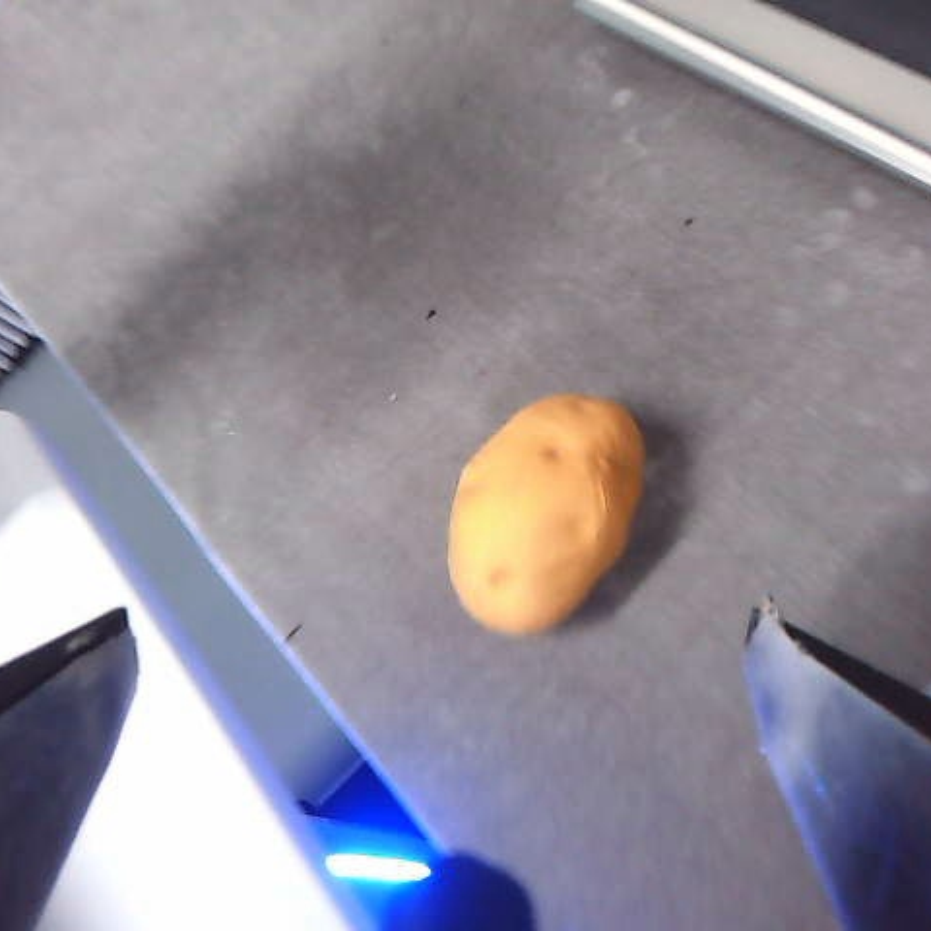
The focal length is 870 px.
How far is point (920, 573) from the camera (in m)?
0.30
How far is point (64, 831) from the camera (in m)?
0.08
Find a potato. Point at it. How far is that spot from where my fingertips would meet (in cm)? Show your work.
Where the fingertips would meet: pixel (443, 631), depth ≈ 13.4 cm
Potato: pixel (547, 495), depth ≈ 30.1 cm
Forward = object depth − fingertip depth = 30.1 − 13.4 = 16.7 cm
Right of the fingertips ≈ 3.6 cm
Down from the fingertips ≈ -1.5 cm
Straight-line distance = √(forward² + right² + down²) = √(16.7² + 3.6² + (-1.5)²) = 17.1 cm
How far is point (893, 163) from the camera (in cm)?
33.0
